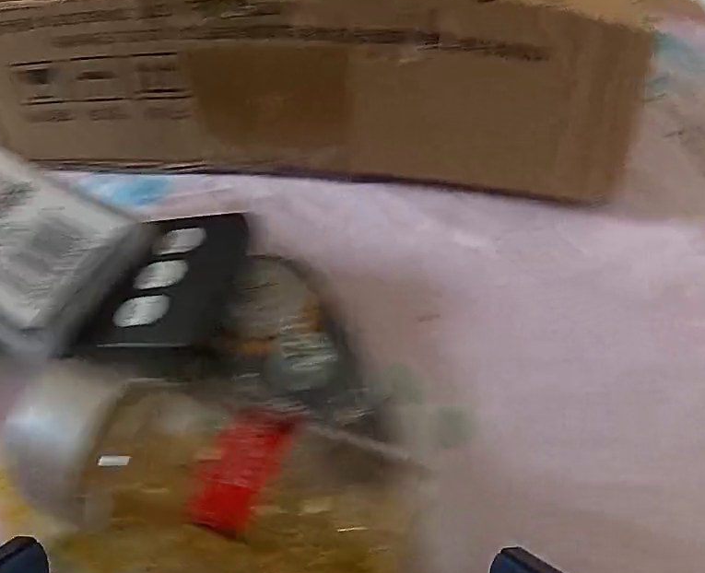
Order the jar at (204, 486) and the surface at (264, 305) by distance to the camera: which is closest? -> jar at (204, 486)
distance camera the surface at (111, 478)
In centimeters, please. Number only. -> 12.5
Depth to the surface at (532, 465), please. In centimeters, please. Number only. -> 17.7
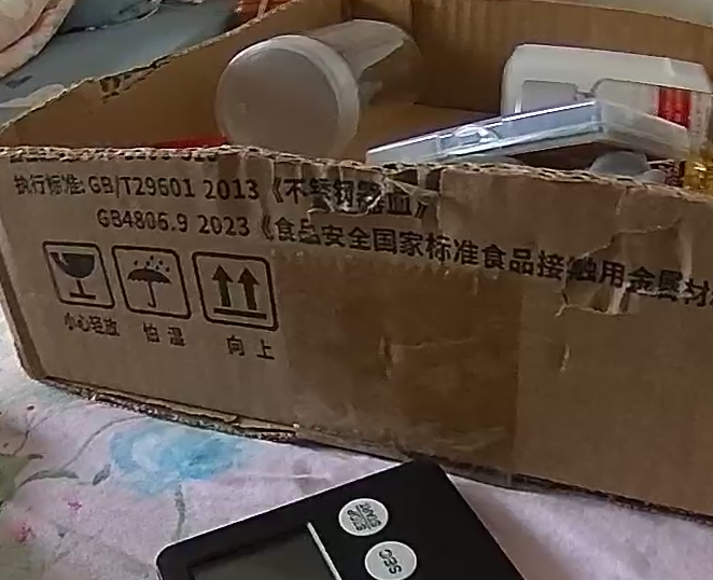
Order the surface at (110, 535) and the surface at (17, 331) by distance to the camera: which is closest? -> surface at (110, 535)
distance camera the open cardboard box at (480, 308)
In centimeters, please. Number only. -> 16.2
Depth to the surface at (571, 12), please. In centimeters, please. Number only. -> 35.4
